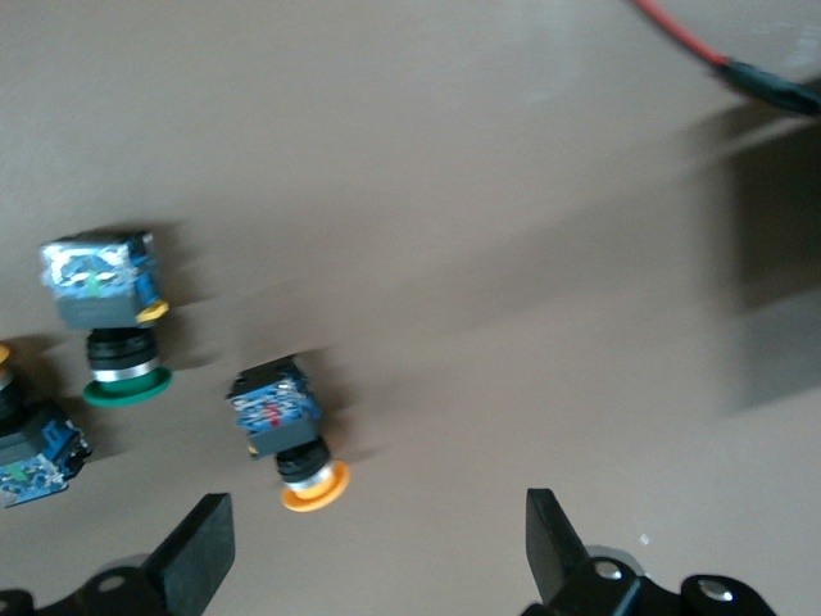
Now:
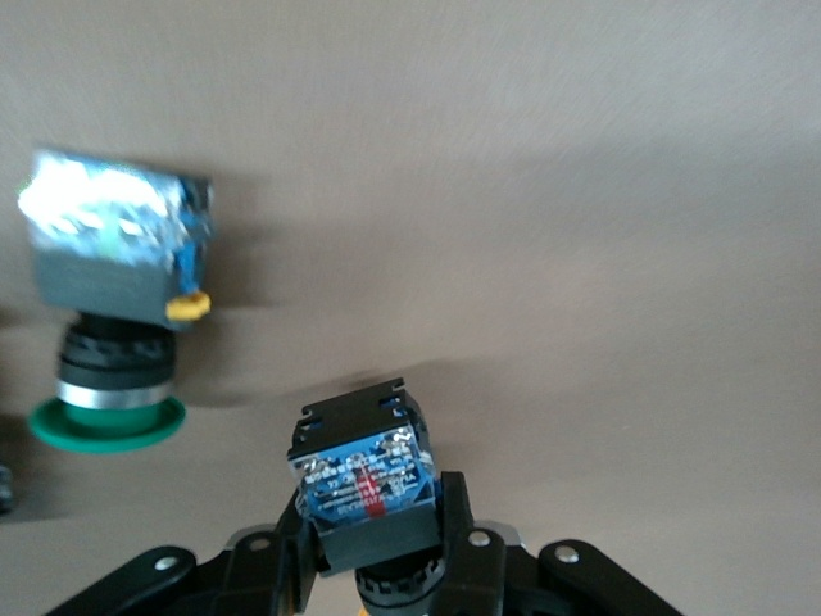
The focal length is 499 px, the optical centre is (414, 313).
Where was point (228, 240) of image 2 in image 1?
[168, 264]
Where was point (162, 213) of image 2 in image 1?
[119, 263]
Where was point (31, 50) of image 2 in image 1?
[16, 180]
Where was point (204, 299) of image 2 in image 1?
[162, 304]
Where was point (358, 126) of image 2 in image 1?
[224, 175]
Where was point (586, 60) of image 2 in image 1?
[358, 96]
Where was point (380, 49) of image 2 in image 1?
[222, 125]
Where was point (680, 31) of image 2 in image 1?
[415, 61]
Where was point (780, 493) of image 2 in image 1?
[592, 348]
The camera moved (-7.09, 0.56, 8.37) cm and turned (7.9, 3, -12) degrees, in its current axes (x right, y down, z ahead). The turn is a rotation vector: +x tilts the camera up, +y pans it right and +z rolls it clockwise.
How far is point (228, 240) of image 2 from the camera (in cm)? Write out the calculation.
Same point in image 1: (168, 264)
Lens distortion: small
Without the rotation = (168, 264) rotated by (-7.9, -3, 12) degrees = (147, 278)
Shift in x = 147 - 228 = -81 px
Pixels from centre = 147 - 414 = -267 px
Depth = (focal length · move right - pixels from centre · move ahead) / shift = (499 · (-7.09) - (-267) · 8.37) / (-81) = (-3537.91 - (-2234.79)) / (-81) = -1303.12 / (-81) = 16.1 cm
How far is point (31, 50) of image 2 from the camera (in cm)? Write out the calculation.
Same point in image 1: (16, 180)
Lens distortion: small
Without the rotation = (16, 180) rotated by (-7.9, -3, 12) degrees = (18, 165)
Shift in y = 165 - 50 = 115 px
Pixels from centre = 165 - 313 = -148 px
Depth = (focal length · move down - pixels from centre · move ahead) / shift = (499 · 0.56 - (-148) · 8.37) / 115 = (279.44 - (-1238.76)) / 115 = 1518.2 / 115 = 13.2 cm
